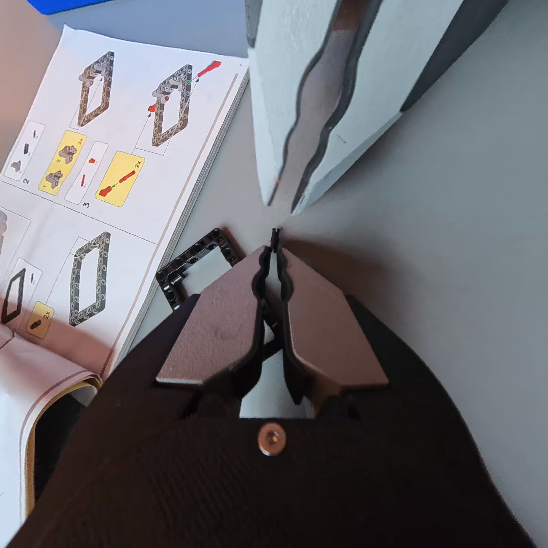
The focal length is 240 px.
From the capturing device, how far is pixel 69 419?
0.167m

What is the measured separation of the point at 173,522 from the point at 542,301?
17.5cm

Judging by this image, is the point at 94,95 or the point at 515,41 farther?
the point at 94,95

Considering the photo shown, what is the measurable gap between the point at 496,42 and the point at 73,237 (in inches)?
12.40

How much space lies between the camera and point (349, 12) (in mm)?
111

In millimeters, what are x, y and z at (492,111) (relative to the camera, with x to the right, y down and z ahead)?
(128, -95, 138)

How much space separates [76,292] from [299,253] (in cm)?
16.7

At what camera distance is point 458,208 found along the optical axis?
13.5cm

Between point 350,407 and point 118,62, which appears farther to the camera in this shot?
point 118,62

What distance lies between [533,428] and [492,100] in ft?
0.582

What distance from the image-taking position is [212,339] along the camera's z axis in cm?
7.7

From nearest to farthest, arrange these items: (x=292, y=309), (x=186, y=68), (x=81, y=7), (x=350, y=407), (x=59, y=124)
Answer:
(x=350, y=407) < (x=292, y=309) < (x=186, y=68) < (x=59, y=124) < (x=81, y=7)

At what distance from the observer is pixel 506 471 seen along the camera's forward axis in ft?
0.373

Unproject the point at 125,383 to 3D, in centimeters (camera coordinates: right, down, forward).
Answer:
(-4.0, 2.9, 6.4)

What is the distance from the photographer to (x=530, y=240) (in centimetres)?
12.5

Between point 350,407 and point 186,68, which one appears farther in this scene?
point 186,68

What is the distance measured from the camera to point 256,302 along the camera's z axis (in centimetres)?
9.2

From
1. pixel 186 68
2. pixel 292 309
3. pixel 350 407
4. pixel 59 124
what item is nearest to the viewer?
pixel 350 407

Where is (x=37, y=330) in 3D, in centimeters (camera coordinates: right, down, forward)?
(-17.6, 4.2, 18.0)

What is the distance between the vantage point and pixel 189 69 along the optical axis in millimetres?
188

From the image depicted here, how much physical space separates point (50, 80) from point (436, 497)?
0.363m

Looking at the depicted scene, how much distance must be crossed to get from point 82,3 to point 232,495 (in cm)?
39.9

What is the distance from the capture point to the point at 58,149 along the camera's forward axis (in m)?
0.206
